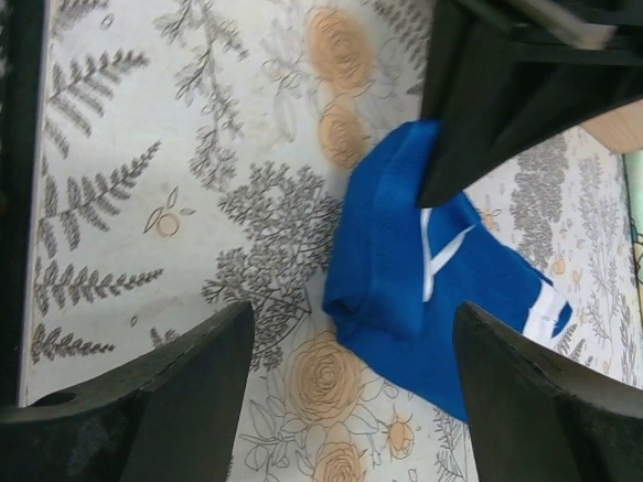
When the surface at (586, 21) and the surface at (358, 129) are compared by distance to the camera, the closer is the surface at (586, 21).
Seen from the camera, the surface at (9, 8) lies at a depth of 5.6in.
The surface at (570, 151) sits 14.2in from the camera.
